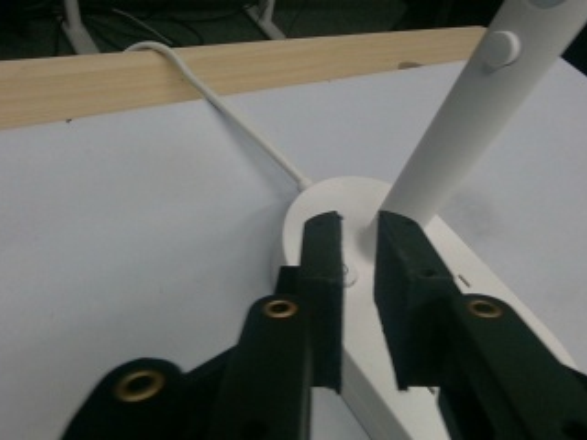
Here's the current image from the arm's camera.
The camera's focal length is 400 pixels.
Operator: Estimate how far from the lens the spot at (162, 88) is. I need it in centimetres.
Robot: The camera is 30.9 cm from the spot at (162, 88).
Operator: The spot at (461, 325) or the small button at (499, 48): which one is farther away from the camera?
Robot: The small button at (499, 48) is more distant.
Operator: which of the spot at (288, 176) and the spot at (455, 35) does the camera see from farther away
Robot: The spot at (455, 35) sits farther back.
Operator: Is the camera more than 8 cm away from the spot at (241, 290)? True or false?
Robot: True
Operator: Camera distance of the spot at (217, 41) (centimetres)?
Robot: 168.7 cm, roughly.
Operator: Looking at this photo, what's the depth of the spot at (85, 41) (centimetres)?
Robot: 145.4 cm.
